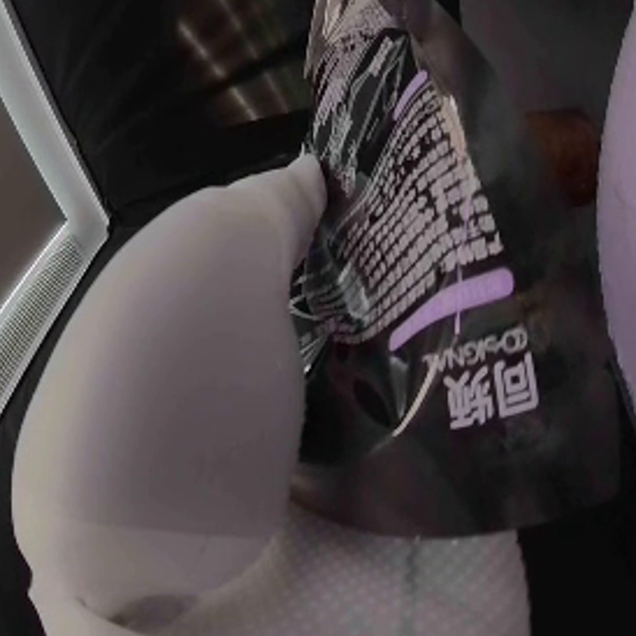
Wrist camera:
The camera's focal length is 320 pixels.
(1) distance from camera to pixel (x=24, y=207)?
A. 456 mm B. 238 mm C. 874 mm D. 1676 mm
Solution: C
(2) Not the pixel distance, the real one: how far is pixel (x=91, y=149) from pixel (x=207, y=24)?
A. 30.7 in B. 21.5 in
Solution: A
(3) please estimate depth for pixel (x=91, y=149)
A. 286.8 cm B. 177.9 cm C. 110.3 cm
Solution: C
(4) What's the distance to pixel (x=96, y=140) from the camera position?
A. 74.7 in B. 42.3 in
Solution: B
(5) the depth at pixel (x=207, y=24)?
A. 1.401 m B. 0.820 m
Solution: B
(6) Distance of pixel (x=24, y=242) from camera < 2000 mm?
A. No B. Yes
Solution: B
